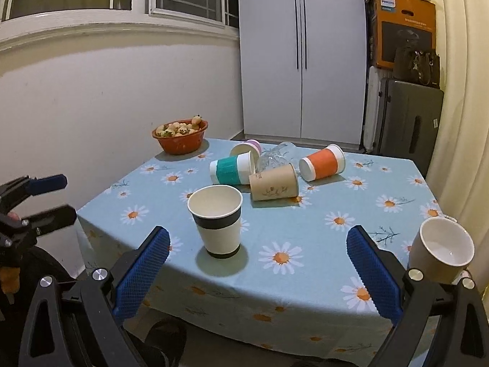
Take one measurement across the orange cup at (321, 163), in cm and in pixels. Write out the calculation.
Real span ≈ 6.0 cm
Edges: (316, 152), (328, 176)
Span in pixels = √((328 - 316)² + (176 - 152)²) = 27 px
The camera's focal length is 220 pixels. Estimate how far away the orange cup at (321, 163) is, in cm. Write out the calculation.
Distance = focal length · real span / span in pixels = 220 · 6.0 / 27 = 48.9 cm
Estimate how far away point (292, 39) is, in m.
1.458
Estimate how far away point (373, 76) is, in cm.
131.2
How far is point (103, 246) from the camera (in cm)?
36.5
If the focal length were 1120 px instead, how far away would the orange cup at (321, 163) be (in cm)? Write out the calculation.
Distance = focal length · real span / span in pixels = 1120 · 6.0 / 27 = 248.9 cm
